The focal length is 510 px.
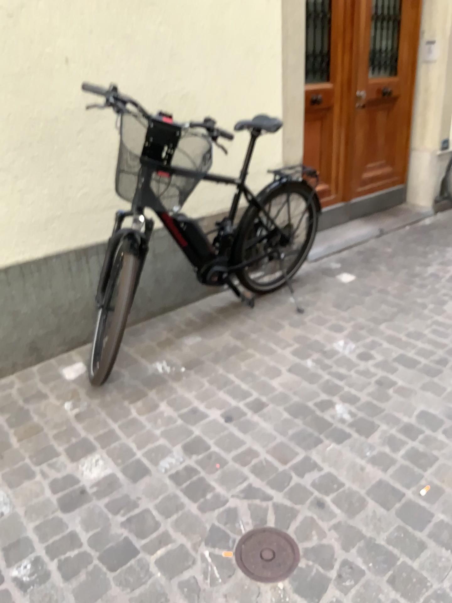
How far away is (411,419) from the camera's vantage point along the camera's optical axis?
6.60 feet

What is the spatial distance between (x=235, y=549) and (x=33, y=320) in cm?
146

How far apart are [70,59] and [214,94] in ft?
2.62

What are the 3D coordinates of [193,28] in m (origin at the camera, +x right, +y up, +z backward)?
(-0.17, 1.35, -2.53)

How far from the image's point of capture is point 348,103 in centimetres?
381

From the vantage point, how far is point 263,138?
9.91 feet

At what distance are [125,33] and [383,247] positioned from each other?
234 centimetres

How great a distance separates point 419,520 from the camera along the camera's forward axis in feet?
5.20

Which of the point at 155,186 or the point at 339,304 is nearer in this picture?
the point at 155,186

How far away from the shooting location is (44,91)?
217 cm

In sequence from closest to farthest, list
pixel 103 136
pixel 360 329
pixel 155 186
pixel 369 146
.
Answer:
1. pixel 155 186
2. pixel 103 136
3. pixel 360 329
4. pixel 369 146

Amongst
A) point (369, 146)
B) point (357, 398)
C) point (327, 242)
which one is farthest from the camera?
point (369, 146)

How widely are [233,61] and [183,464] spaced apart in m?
2.08

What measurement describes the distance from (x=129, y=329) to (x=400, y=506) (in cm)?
159

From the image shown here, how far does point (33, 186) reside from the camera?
2252mm

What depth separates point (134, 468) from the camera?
1.84 metres

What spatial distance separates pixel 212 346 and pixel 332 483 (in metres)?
1.02

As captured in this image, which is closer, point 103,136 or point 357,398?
point 357,398

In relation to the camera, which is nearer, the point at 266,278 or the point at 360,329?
the point at 360,329

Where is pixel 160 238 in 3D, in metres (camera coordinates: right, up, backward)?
(-0.36, 0.33, -2.71)

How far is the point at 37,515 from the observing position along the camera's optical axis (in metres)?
1.67

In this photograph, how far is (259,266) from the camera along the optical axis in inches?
118

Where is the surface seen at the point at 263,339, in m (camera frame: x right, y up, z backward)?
(0.19, -0.20, -2.61)
